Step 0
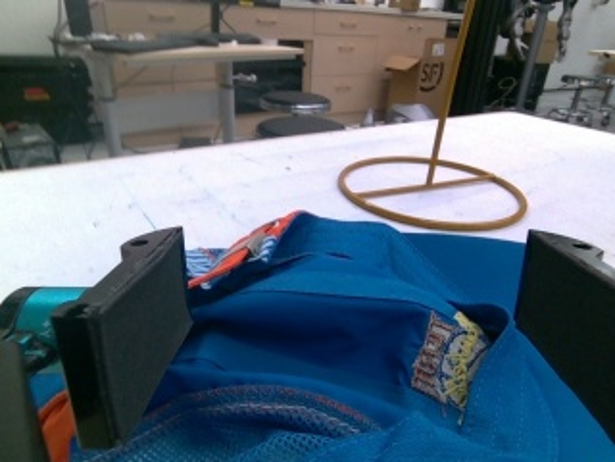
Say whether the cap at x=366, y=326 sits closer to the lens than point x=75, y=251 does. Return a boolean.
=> True
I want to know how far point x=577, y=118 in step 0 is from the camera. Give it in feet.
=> 11.6 ft
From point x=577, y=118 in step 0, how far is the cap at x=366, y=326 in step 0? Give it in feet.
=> 13.7 ft
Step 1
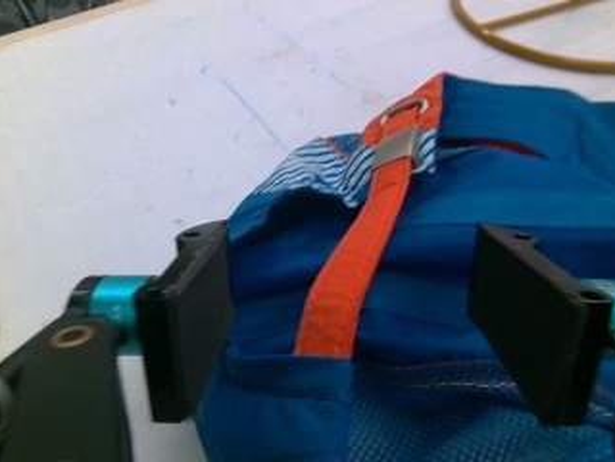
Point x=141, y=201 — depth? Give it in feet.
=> 0.6 ft
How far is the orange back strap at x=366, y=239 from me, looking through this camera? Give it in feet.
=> 0.4 ft
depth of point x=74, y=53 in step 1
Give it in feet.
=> 0.9 ft
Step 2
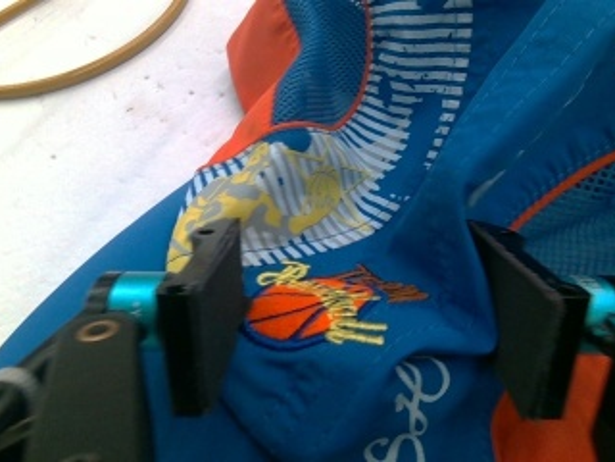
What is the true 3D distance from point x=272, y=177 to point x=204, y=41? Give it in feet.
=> 0.4 ft
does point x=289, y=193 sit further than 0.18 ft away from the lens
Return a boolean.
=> True
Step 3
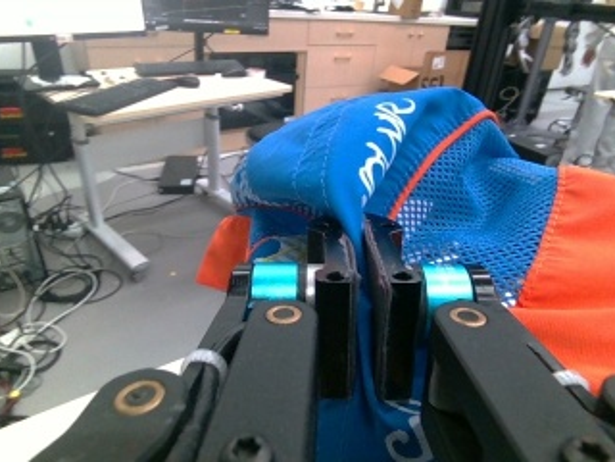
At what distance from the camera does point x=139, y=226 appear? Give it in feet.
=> 6.1 ft
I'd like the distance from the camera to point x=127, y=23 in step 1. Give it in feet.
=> 1.0 ft
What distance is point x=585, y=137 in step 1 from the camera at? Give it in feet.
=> 0.5 ft
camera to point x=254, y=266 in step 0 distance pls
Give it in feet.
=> 0.6 ft
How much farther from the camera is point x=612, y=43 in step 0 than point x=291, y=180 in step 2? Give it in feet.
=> 11.4 ft
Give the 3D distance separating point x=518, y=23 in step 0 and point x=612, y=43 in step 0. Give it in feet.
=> 3.1 ft
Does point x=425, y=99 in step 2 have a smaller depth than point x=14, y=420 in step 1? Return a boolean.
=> False
